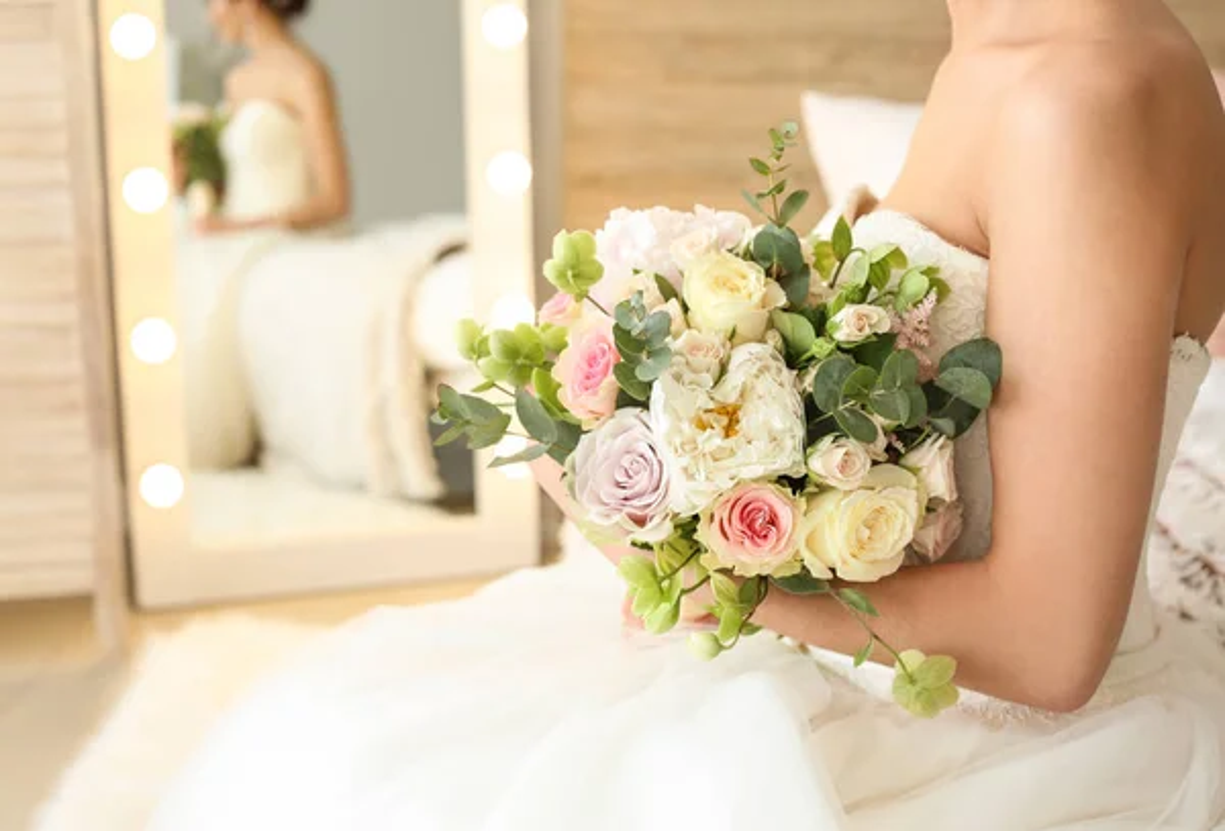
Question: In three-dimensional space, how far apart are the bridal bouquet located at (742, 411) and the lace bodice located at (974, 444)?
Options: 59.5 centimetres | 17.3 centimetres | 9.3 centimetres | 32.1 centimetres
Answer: 17.3 centimetres

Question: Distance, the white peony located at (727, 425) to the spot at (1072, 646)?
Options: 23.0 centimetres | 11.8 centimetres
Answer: 23.0 centimetres

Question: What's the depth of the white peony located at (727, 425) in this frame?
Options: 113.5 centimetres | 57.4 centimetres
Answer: 113.5 centimetres

